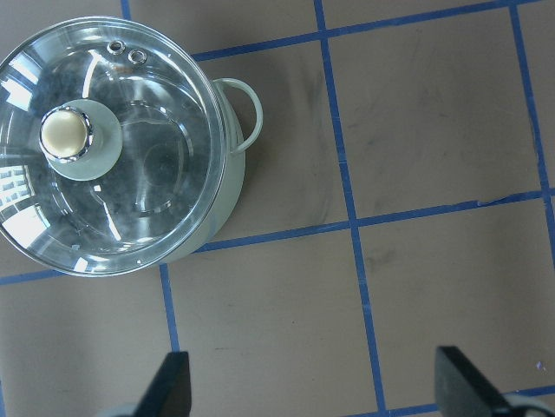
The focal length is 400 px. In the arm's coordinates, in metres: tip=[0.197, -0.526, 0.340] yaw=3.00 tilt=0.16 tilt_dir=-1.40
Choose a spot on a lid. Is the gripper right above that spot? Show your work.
Lid: at (113, 136)
Spot straight below the gripper: (304, 270)
Gap right in the picture ≈ -0.158 m
Gap up in the picture ≈ 0.132 m
Picture right, in the arm's axes = (cos(yaw), sin(yaw)) = (cos(3.00), sin(3.00)) = (-0.990, 0.141)
Picture up, in the arm's axes = (-sin(yaw), cos(yaw)) = (-0.141, -0.990)
Move = gap right × picture right + gap up × picture up = -0.158 × (-0.990, 0.141) + 0.132 × (-0.141, -0.990) = (0.138, -0.153) m
New position = tip + move = (0.197, -0.526) + (0.138, -0.153) = (0.335, -0.679) m
Length of the move = √(0.138² + (-0.153)²) = 0.206 m
Lined up (within 0.02 m)? 0.206 ≥ 0.02, so no
